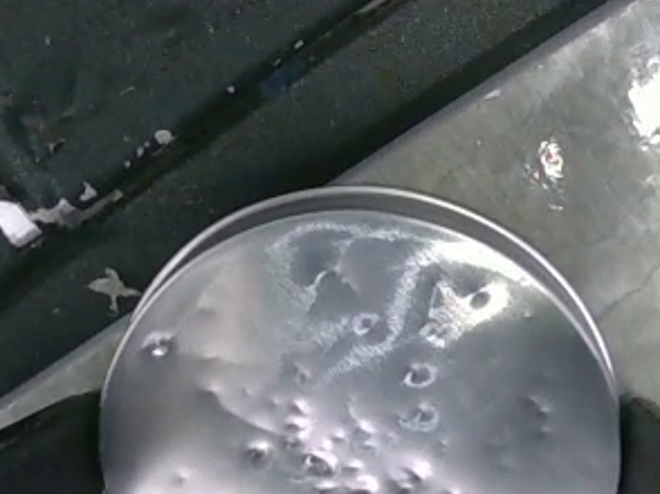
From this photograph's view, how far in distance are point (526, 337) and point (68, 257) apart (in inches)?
3.03

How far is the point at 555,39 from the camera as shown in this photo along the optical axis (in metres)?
0.132

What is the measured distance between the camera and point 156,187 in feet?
0.473

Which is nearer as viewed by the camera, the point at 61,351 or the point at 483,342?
the point at 483,342

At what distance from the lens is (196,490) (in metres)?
0.136

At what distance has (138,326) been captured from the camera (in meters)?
0.132

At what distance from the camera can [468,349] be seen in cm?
12.5

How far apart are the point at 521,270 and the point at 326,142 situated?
38 millimetres

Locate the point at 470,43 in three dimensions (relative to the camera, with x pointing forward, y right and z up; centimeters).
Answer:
(13.3, 2.1, 3.0)

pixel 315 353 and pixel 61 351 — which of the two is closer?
pixel 315 353

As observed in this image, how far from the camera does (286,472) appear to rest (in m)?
0.133

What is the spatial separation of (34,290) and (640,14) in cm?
10.7

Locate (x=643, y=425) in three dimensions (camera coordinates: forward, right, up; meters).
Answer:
(0.128, 0.047, -0.027)

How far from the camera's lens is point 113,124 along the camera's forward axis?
0.138 metres

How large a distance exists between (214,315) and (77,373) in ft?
0.121

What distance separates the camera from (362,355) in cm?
12.7

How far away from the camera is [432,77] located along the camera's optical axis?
13.6 cm

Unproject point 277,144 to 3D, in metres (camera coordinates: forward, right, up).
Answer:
(0.141, -0.008, 0.016)

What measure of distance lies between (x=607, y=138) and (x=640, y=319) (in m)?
0.031

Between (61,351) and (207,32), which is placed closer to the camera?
(207,32)
